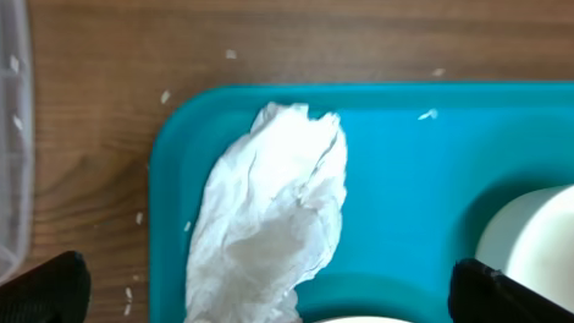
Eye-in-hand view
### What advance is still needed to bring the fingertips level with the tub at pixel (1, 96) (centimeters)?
14.2

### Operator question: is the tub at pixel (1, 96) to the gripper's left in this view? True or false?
true

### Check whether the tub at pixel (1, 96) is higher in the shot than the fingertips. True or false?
true

